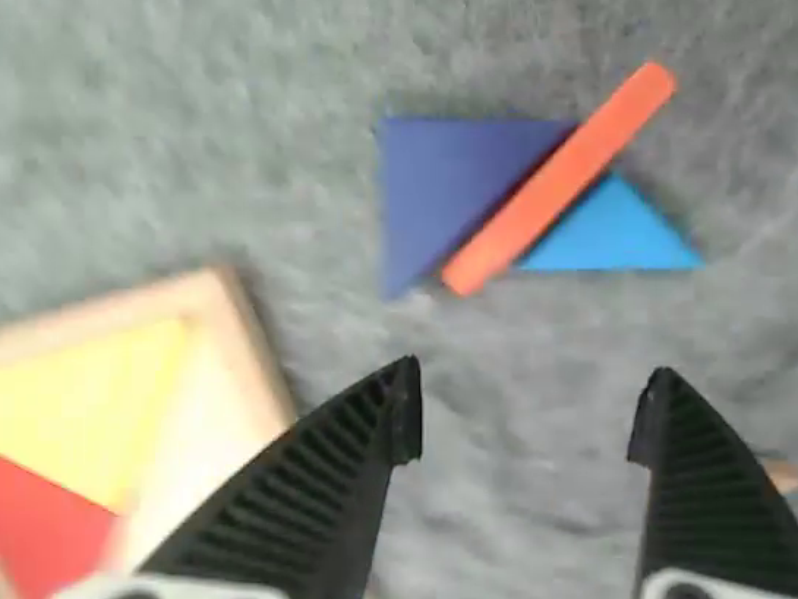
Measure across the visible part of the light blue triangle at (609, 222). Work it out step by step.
Real size: about 2.4 cm
Opposite edges: (609, 175), (609, 270)
Size in pixels = 270 - 175 = 95 px
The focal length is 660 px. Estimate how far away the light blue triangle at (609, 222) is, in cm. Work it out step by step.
Depth = focal length * real size / size in pixels = 660 * 2.4 / 95 = 16.7 cm
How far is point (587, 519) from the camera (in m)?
0.201
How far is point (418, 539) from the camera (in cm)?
21.3
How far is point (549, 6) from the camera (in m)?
0.161
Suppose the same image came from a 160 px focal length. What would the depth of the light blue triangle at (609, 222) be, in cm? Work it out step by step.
Depth = focal length * real size / size in pixels = 160 * 2.4 / 95 = 4.0 cm
